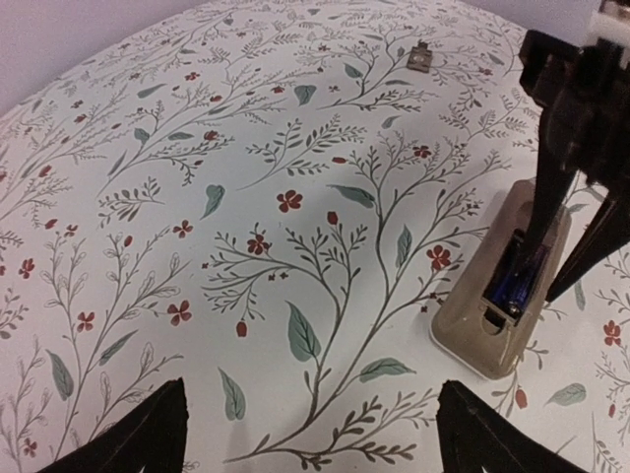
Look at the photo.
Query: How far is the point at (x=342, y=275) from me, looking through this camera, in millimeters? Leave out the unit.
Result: 177
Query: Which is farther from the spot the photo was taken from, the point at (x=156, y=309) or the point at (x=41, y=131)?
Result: point at (x=41, y=131)
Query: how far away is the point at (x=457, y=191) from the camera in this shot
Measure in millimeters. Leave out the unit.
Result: 210
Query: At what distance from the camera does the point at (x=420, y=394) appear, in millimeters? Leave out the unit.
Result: 140
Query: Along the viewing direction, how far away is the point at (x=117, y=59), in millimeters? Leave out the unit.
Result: 353
